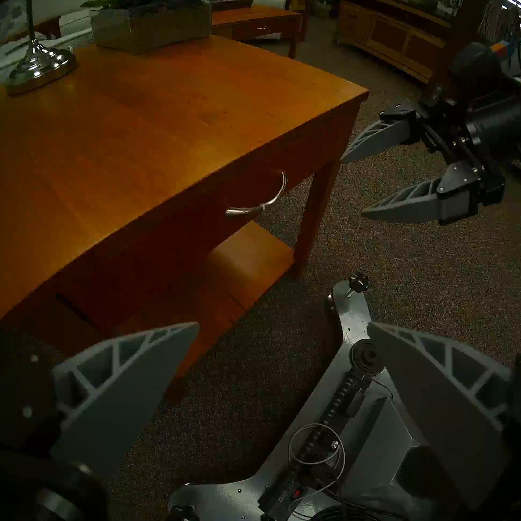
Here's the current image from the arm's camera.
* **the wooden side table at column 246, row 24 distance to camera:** 133.9cm
